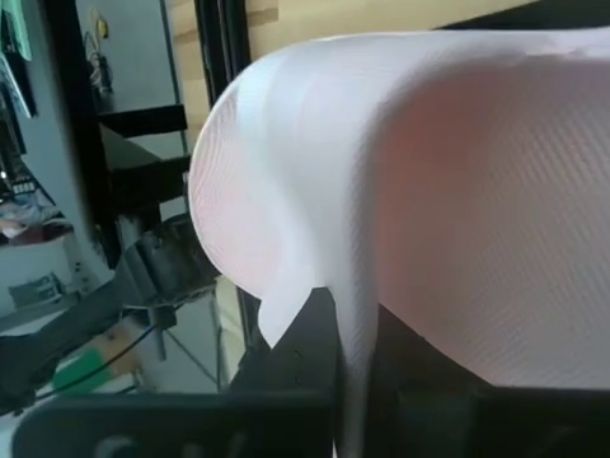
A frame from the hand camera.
Input: So how far away from us is the spot at pixel (x=399, y=327) in this picture? (Unit: m)
Output: approx. 0.081 metres
Input: The spot at pixel (x=515, y=434) — depth? (Unit: m)
Output: approx. 0.038 metres
Input: between the spot at pixel (x=526, y=188) and the spot at pixel (x=216, y=57) which is further from camera
Output: the spot at pixel (x=216, y=57)
Input: Estimate the distance that separates the spot at pixel (x=465, y=286) and the spot at pixel (x=216, y=57). (Unit: m)
Output: approx. 0.383 metres
Input: Which one is farther, camera-wise: the spot at pixel (x=493, y=291) or the spot at pixel (x=261, y=28)?
Output: the spot at pixel (x=261, y=28)
